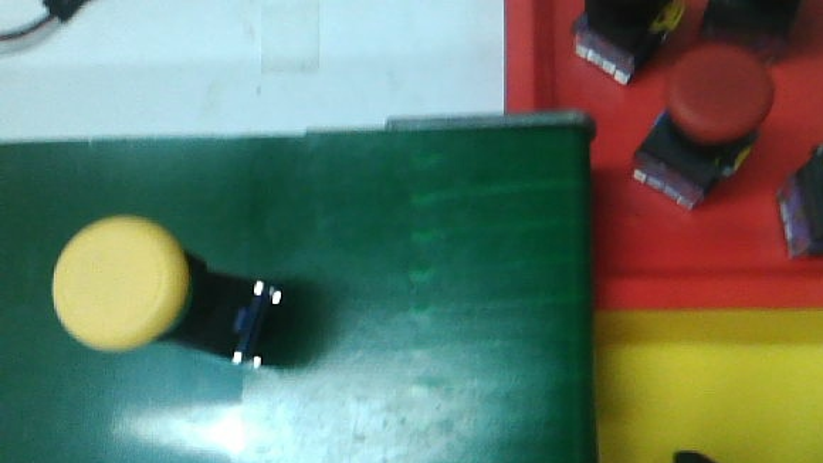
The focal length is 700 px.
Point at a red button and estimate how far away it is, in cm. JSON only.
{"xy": [720, 88], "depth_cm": 25.3}
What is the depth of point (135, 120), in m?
0.36
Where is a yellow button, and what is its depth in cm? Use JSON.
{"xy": [121, 273], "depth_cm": 19.7}
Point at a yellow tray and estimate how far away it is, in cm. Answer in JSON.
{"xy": [792, 396], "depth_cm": 30.4}
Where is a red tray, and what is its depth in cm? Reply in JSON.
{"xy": [717, 254], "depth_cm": 31.4}
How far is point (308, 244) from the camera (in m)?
0.27
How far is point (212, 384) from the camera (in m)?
0.26
